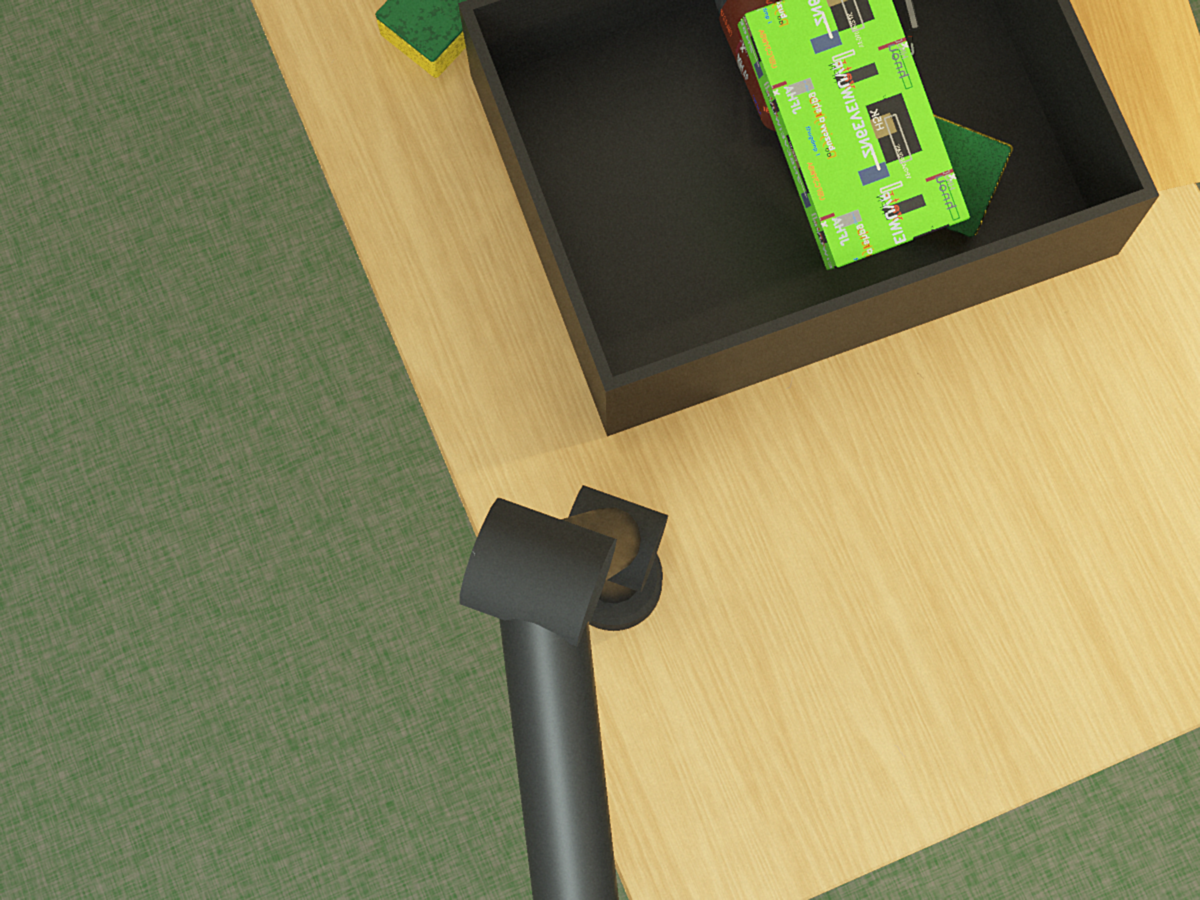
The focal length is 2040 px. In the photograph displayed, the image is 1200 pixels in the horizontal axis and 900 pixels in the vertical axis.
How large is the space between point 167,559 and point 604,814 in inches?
48.50

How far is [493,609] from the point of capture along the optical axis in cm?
91.6

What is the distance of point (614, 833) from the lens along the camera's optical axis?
140.2 cm

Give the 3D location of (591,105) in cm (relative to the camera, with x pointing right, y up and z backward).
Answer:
(-0.6, 25.8, -152.9)

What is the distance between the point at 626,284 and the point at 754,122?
15.9cm

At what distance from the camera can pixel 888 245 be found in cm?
140.0

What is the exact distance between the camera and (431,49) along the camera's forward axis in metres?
1.507

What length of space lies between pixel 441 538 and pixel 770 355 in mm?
752

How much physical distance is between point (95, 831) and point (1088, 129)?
1.194 meters

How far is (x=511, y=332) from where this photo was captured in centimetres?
149.0

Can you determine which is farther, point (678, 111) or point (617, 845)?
point (678, 111)

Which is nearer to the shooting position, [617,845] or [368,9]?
[617,845]

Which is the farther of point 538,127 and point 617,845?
point 538,127

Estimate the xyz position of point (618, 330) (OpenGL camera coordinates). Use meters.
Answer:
(0.013, 0.087, -1.486)

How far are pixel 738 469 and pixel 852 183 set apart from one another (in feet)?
0.722

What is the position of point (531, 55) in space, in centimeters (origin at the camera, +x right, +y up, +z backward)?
(-5.1, 29.5, -152.5)

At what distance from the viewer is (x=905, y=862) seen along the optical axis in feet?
6.600

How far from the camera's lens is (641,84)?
1532mm

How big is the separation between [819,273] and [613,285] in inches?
5.95

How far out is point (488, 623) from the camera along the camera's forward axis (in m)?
2.074

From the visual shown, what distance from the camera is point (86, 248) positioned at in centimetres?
217.7
